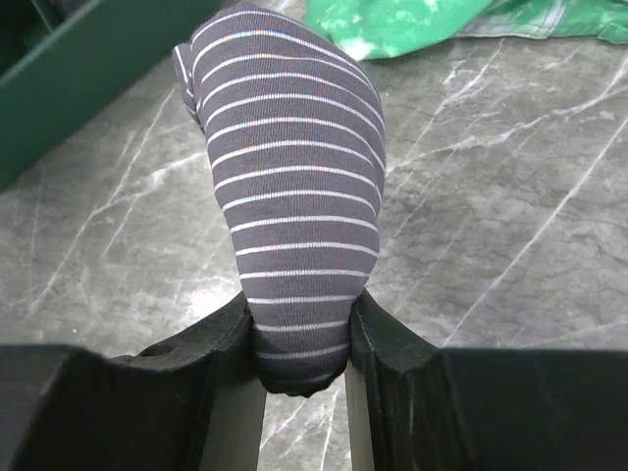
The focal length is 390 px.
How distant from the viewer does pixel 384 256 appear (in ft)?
0.922

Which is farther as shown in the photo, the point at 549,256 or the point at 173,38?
the point at 173,38

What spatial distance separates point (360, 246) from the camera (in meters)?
0.102

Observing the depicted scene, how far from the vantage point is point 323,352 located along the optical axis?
98 mm

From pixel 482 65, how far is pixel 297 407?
285mm

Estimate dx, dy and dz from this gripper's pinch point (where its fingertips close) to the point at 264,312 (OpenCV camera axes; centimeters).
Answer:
(-0.9, 0.2, -5.1)

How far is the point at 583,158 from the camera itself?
260 mm

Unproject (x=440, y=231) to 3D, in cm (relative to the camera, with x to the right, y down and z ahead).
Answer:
(8.5, -0.2, 27.5)

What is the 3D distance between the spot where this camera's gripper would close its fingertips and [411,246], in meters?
0.147

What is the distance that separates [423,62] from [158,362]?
0.281 meters

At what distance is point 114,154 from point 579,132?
1.174ft

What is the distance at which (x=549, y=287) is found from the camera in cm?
26.1

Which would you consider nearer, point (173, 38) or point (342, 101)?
point (342, 101)

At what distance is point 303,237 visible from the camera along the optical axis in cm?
9.5

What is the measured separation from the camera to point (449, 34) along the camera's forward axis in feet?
0.809

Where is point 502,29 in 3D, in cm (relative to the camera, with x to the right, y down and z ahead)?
(12.4, -13.9, 26.1)

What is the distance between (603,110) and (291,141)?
0.869 feet

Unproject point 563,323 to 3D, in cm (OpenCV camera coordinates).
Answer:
(16.4, 6.1, 25.8)

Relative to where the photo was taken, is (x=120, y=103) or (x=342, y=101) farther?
(x=120, y=103)

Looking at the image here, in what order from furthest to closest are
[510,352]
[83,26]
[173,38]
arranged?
[173,38] > [83,26] > [510,352]

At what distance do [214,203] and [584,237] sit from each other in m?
0.269

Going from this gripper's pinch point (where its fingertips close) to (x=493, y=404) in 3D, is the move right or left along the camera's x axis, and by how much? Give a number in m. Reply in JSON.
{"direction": "right", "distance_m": 0.019}

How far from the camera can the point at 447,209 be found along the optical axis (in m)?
0.275

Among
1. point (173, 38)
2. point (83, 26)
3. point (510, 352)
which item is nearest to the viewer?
point (510, 352)

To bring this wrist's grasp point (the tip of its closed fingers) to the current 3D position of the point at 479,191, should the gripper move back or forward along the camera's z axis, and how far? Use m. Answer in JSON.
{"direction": "forward", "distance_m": 0.122}

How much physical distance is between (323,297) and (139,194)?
273 millimetres

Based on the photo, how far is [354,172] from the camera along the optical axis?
0.334 feet
